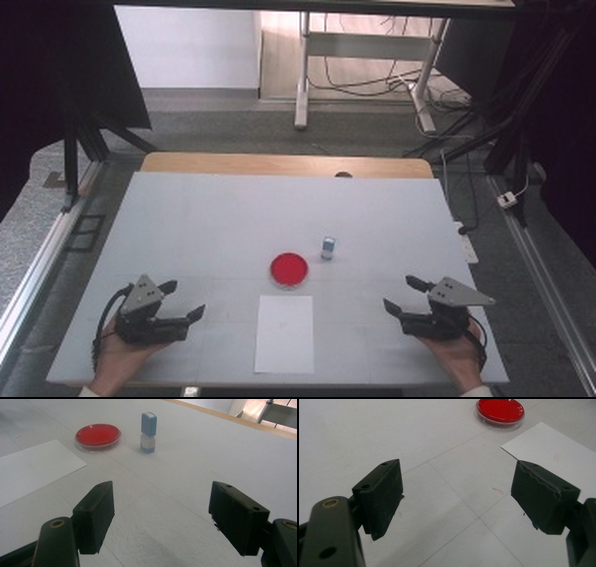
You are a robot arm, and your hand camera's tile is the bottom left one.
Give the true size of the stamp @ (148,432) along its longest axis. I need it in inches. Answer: 2.4 inches
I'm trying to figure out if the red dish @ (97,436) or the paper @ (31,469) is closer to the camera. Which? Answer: the paper
